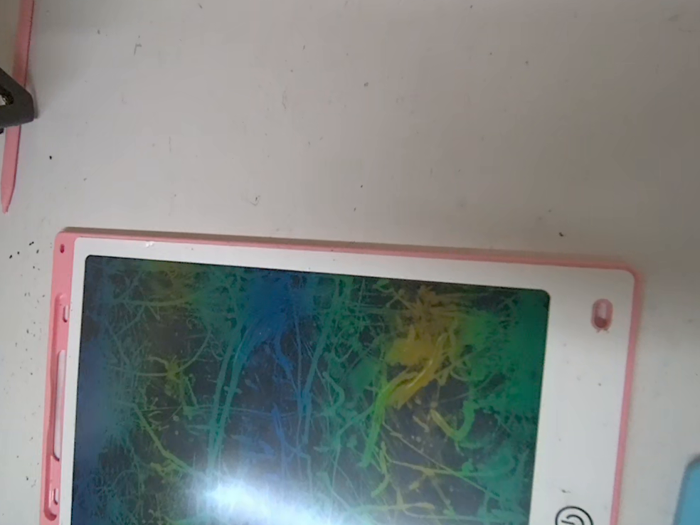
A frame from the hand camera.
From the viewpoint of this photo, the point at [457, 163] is 21.5 cm away.
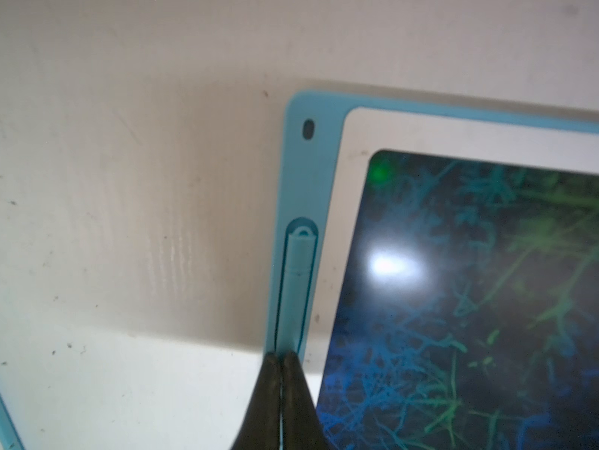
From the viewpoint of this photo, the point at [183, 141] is 7.1 cm away.
